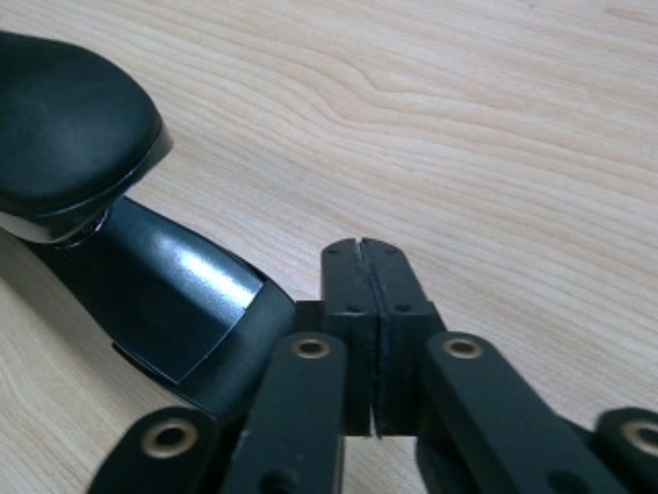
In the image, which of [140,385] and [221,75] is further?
[221,75]

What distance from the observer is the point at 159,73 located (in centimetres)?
25.1

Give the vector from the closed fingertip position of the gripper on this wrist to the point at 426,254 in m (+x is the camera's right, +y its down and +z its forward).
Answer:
(0.029, -0.004, 0.053)

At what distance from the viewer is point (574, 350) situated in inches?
5.50

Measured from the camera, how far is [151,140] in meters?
0.072

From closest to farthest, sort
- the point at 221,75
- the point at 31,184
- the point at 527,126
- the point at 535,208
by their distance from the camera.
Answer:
1. the point at 31,184
2. the point at 535,208
3. the point at 527,126
4. the point at 221,75

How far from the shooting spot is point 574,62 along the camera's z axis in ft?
0.698

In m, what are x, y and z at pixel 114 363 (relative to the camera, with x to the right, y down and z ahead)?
(-0.076, 0.041, 0.156)

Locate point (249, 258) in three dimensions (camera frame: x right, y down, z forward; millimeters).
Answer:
(-31, 4, 174)

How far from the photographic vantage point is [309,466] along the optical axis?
0.039 metres

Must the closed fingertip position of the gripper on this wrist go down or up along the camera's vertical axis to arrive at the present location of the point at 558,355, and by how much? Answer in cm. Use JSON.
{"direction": "down", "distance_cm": 2.7}

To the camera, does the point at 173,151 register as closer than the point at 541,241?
No

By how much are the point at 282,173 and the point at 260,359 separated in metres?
0.097

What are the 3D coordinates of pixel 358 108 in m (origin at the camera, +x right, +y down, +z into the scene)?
(0.014, -0.066, 0.214)

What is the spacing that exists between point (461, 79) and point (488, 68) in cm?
1.4

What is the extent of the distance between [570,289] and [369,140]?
0.101 meters

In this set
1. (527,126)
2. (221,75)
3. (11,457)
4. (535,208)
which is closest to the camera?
(11,457)

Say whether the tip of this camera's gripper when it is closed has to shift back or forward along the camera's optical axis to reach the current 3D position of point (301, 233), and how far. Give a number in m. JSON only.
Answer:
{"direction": "forward", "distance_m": 0.065}

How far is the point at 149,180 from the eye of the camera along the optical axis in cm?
20.4

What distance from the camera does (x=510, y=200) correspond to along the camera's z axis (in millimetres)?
174

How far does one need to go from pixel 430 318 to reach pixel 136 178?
5.1cm

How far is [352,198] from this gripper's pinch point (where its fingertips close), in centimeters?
7.6

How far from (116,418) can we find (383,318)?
0.120m

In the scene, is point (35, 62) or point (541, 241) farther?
point (541, 241)

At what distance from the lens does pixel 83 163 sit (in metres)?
0.068

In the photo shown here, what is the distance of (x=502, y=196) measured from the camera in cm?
17.5

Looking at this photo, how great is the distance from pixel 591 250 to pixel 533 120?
0.067 m
